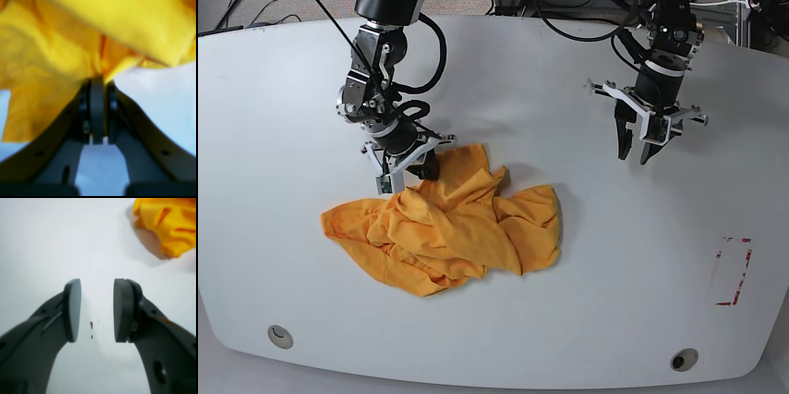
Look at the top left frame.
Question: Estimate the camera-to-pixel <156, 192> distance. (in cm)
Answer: 3.8

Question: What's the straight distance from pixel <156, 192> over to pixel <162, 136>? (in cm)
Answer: 3.2

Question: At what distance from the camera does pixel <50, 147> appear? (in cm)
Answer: 6.3

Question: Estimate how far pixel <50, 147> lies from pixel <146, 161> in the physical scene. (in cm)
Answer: 3.8

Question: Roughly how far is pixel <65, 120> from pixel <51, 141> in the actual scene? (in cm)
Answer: 1.5

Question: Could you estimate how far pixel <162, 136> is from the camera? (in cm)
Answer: 6.6

